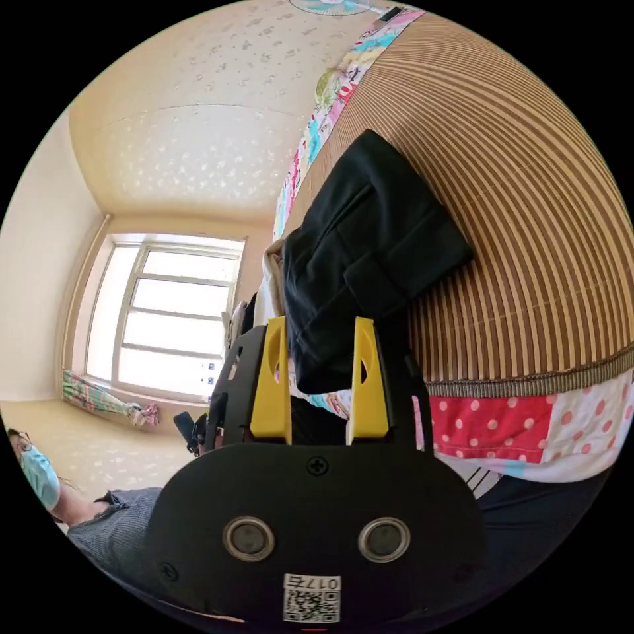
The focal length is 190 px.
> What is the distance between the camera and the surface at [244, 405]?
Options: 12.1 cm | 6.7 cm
6.7 cm
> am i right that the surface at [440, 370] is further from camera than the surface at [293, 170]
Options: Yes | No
No
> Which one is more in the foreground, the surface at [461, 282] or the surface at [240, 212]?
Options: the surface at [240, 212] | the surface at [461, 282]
the surface at [461, 282]
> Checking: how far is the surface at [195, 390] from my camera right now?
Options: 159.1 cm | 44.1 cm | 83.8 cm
159.1 cm
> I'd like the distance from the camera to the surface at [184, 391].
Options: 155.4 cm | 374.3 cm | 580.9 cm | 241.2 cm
155.4 cm
